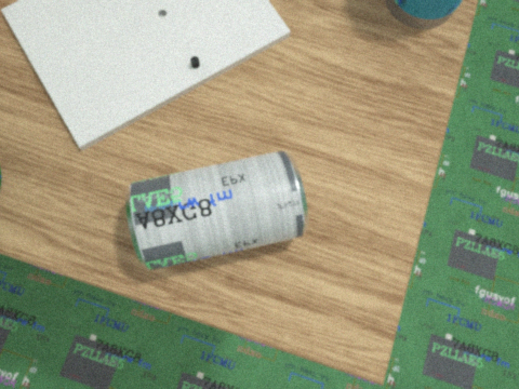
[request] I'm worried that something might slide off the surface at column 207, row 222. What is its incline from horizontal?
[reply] approximately 24°
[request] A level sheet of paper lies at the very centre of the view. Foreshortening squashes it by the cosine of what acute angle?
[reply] approximately 14°
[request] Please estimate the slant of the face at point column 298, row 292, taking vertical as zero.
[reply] approximately 90°
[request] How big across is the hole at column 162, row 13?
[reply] approximately 0.8cm
